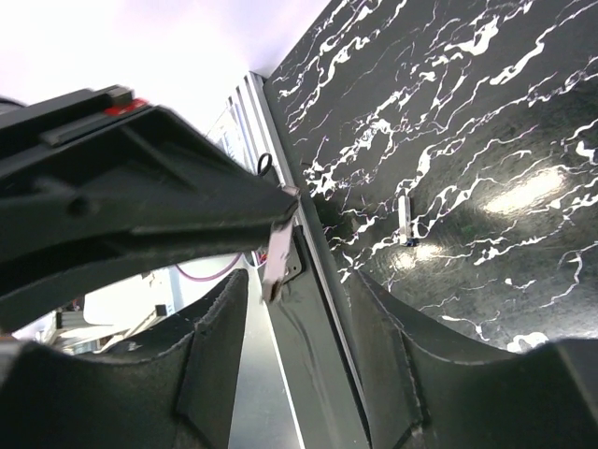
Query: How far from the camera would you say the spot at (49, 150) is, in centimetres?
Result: The depth is 13.2cm.
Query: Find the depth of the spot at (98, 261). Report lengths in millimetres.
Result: 147mm or so.
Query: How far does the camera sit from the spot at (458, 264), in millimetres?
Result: About 390mm.
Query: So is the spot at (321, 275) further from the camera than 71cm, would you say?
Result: no
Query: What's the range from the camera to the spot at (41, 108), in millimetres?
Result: Depth: 143mm.
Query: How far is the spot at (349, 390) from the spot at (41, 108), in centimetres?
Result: Approximately 45.4cm.
